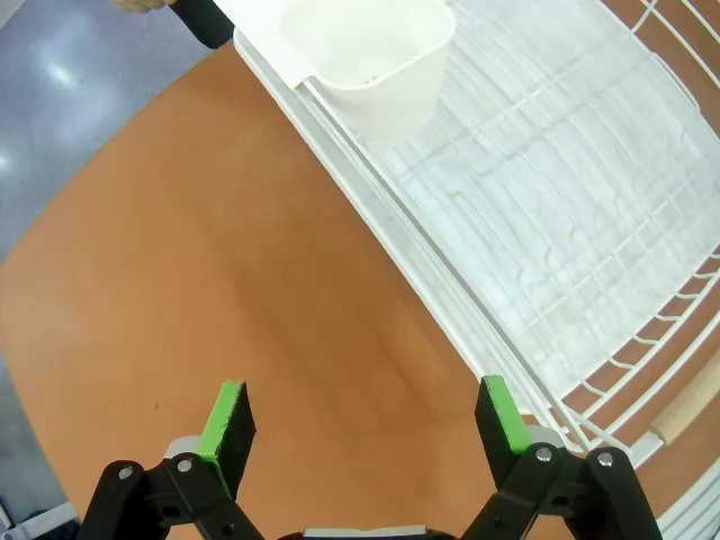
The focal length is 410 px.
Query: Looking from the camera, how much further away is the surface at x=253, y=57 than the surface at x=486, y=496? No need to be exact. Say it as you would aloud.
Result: five centimetres
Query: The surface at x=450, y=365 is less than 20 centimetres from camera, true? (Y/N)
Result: N
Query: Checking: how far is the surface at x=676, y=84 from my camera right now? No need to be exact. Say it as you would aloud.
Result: twenty-eight centimetres
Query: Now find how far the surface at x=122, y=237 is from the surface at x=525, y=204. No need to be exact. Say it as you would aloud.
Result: thirty-five centimetres
